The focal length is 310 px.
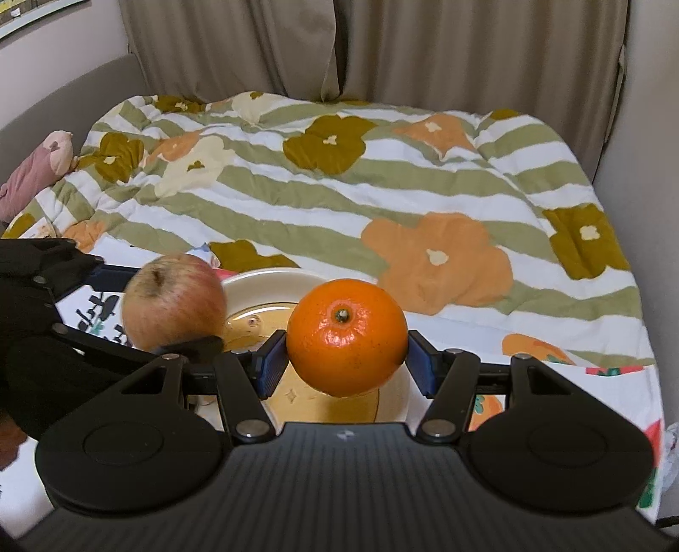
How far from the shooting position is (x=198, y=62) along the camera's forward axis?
1.154 meters

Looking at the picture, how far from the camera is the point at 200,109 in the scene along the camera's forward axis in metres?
1.247

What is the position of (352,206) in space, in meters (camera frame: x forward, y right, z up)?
(0.667, 0.018, 0.117)

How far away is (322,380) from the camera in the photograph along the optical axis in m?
0.118

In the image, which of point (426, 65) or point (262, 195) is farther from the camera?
point (426, 65)

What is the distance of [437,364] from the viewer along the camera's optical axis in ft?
0.325

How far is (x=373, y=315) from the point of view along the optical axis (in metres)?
0.122

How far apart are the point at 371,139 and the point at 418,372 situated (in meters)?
0.735

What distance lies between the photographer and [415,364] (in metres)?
0.115

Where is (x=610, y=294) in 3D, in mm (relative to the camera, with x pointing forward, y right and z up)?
(416, 480, -61)

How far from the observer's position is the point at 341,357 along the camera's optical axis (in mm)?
115

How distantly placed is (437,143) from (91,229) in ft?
3.412

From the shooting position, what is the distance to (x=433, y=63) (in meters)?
0.944

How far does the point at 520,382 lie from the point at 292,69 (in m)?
1.220

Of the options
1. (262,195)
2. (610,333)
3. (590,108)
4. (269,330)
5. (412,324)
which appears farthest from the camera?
(590,108)

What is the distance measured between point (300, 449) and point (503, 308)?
51.0cm

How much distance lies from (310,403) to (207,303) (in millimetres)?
109

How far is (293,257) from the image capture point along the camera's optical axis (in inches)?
23.23

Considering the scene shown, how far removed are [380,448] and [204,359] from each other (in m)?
0.137

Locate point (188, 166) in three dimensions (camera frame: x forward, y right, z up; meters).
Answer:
(0.843, -0.468, 0.285)

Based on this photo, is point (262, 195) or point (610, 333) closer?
point (610, 333)

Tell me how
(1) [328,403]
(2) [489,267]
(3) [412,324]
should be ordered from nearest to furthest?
(1) [328,403] < (3) [412,324] < (2) [489,267]

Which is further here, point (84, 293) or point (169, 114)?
point (169, 114)
